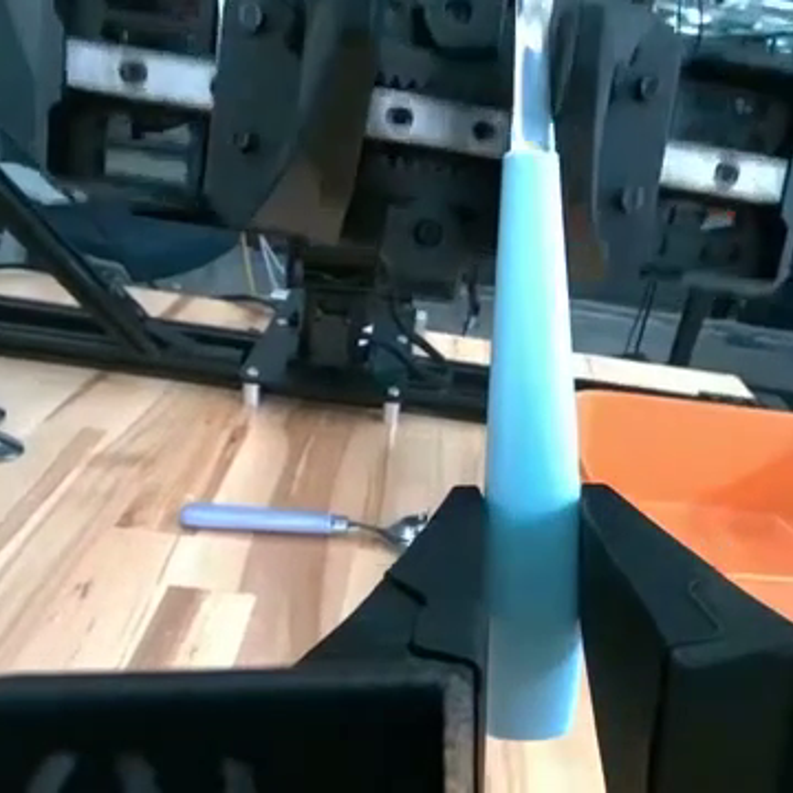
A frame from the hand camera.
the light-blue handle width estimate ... 1.3cm.
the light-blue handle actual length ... 8.5cm.
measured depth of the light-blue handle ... 10.1cm.
